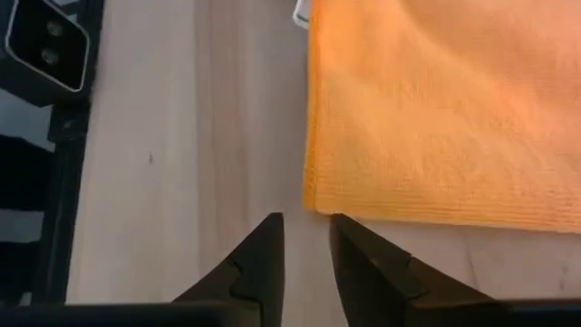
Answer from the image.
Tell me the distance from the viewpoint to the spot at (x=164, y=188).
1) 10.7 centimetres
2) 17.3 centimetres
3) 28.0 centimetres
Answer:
2)
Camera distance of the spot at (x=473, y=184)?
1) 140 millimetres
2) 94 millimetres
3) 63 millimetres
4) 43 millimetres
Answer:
1)
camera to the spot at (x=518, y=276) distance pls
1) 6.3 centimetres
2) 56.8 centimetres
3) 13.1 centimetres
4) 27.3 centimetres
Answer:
3)
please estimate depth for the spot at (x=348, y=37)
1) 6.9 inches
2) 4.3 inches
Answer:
1)
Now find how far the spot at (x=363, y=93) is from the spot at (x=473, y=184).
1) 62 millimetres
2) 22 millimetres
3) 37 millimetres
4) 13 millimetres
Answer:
1)
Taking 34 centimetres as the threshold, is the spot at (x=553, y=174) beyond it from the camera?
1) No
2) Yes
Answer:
1)
